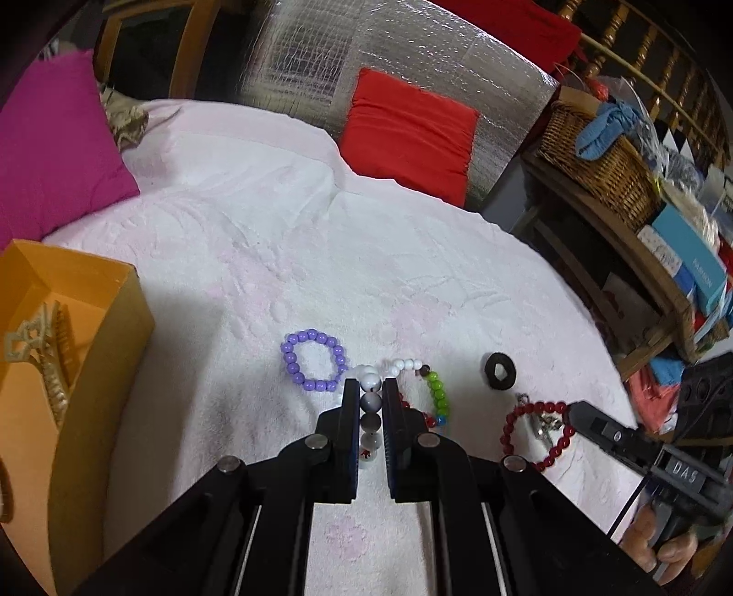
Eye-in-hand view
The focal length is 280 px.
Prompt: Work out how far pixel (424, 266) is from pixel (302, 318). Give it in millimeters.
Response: about 196 millimeters

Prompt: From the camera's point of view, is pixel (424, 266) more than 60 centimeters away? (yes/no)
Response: no

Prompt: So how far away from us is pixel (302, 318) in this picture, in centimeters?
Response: about 24.0 centimeters

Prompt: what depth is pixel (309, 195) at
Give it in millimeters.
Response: about 392 millimeters

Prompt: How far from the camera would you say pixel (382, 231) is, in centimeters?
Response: about 39.7 centimeters

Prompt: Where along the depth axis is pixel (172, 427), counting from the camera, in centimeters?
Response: about 13.8 centimeters

